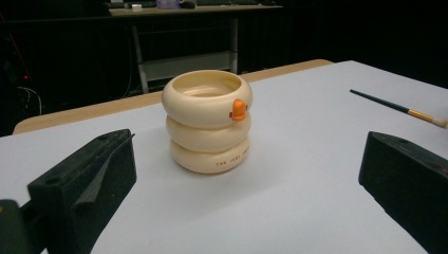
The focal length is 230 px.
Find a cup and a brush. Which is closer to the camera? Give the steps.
Cup: pixel (208, 121), depth: about 22.9 cm
Brush: pixel (399, 109), depth: about 40.5 cm
Comparison: 22.9 < 40.5
Closer: cup
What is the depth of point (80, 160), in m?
0.064
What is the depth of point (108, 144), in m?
0.075
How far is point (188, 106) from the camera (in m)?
0.226
